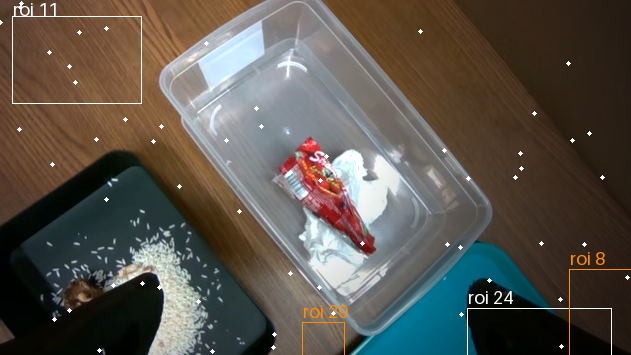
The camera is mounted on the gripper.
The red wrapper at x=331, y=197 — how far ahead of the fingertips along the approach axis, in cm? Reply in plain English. Close to 22.1 cm.
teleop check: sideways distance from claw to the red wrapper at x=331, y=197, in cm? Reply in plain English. Best guess: 1.4 cm right.
